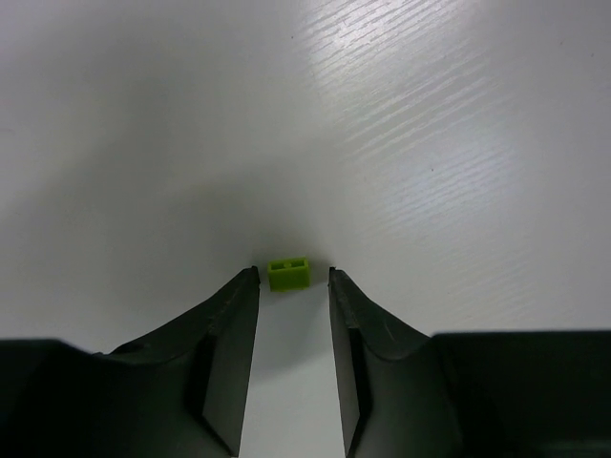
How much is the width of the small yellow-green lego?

0.6 inches.

